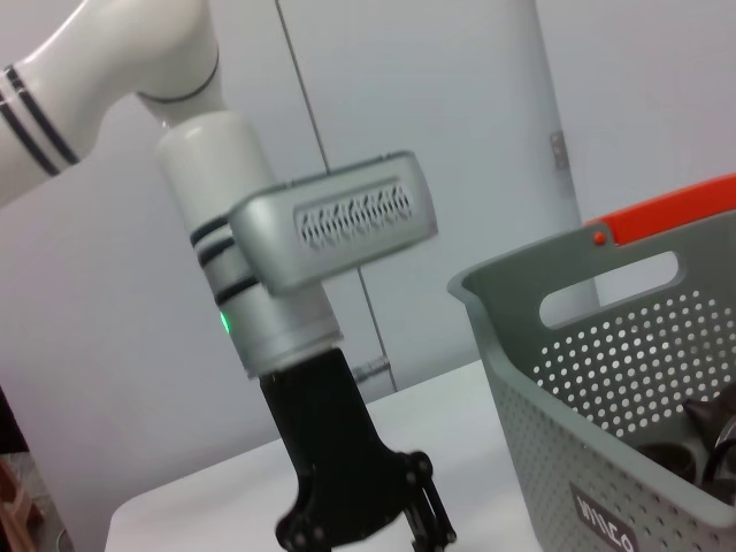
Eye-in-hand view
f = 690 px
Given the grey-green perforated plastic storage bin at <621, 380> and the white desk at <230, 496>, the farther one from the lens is the white desk.
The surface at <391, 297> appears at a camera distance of 33.2 in.
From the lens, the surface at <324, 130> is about 31.1 in away.
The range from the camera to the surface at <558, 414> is 12.8 in.
